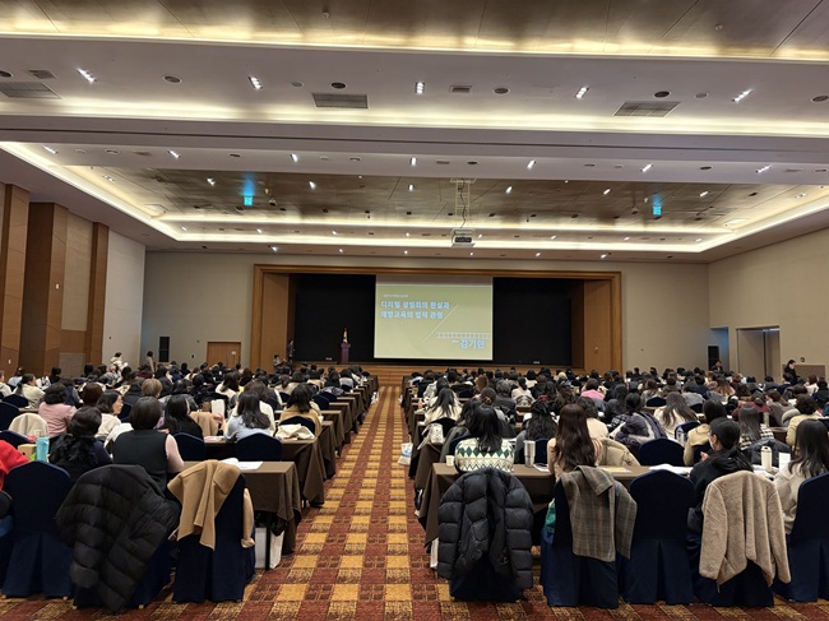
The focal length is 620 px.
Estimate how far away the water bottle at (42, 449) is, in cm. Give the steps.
Edge pixels: (43, 436), (41, 461)
Actual size ~ 19.5 cm
Size in the image = sqrt((43 - 41)**2 + (461 - 436)**2) = 25 px
Distance from the camera = focal length * actual size / size in the image = 620 * 19.5 / 25 = 483.6 cm
